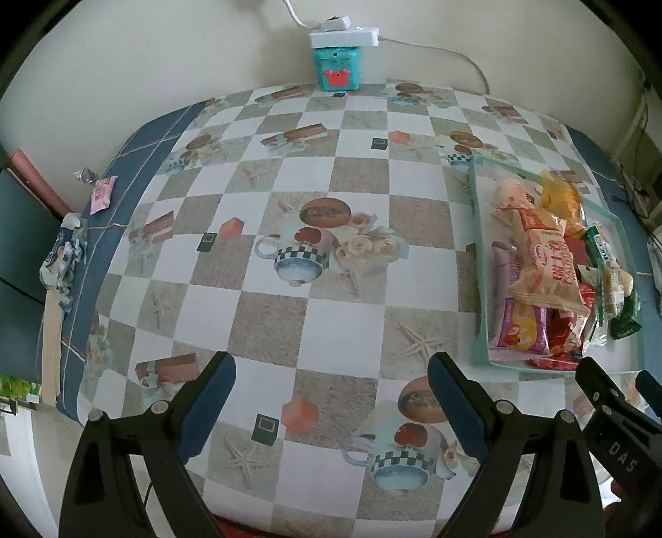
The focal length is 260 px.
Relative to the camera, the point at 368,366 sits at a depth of 8 in.
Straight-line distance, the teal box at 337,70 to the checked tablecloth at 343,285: 15 in.
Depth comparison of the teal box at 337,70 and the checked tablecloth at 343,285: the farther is the teal box.
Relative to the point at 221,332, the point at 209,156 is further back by 4 in.
